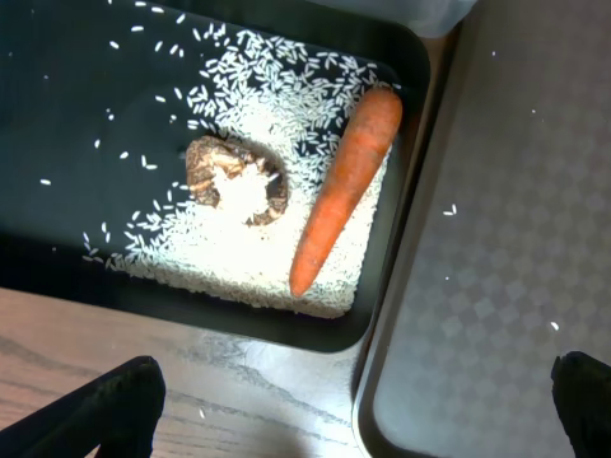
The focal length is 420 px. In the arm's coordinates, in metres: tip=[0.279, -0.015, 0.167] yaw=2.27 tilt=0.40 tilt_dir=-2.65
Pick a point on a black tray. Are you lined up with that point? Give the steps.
Black tray: at (4, 256)
Where the gripper would land: (334, 264)
Gap right in the image ≈ -0.203 m
Gap up in the image ≈ 0.005 m
Image right, in the arm's axes = (cos(yaw), sin(yaw)) = (cos(2.27), sin(2.27)) = (-0.644, 0.765)
Image up, in the arm's axes = (-sin(yaw), cos(yaw)) = (-0.765, -0.644)
Move = gap right × image right + gap up × image up = -0.203 × (-0.644, 0.765) + 0.005 × (-0.765, -0.644) = (0.127, -0.159) m
Goal = tip + move = (0.279, -0.015) + (0.127, -0.159) = (0.406, -0.174) m
Length of the move = √(0.127² + (-0.159)²) = 0.203 m
Lined up (within 0.02 m)? 0.203 ≥ 0.02, so no
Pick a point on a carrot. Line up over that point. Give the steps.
Carrot: at (374, 121)
Where the gripper would land: (334, 264)
Gap right in the image ≈ 0.022 m
Gap up in the image ≈ 0.085 m
Image right, in the arm's axes = (cos(yaw), sin(yaw)) = (cos(2.27), sin(2.27)) = (-0.644, 0.765)
Image up, in the arm's axes = (-sin(yaw), cos(yaw)) = (-0.765, -0.644)
Move = gap right × image right + gap up × image up = 0.022 × (-0.644, 0.765) + 0.085 × (-0.765, -0.644) = (-0.079, -0.038) m
Goal = tip + move = (0.279, -0.015) + (-0.079, -0.038) = (0.200, -0.053) m
Length of the move = √((-0.079)² + (-0.038)²) = 0.088 m
Lined up already (within 0.02 m)? 0.088 ≥ 0.02, so no
